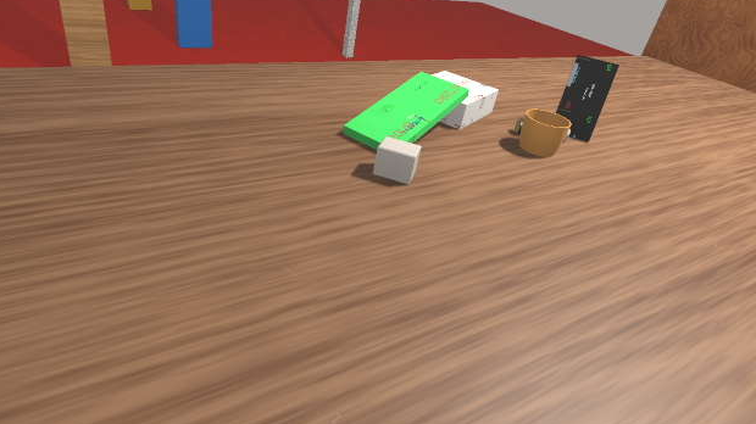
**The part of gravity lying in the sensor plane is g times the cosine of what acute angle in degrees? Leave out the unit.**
34

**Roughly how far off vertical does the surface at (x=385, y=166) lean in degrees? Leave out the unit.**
0

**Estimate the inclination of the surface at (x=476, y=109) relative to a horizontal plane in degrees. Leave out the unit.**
89

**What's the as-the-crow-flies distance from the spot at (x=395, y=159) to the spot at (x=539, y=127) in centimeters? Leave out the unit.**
19.6

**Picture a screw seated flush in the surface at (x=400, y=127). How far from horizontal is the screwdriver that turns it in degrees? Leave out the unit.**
76

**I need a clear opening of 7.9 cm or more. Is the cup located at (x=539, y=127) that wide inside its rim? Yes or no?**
No

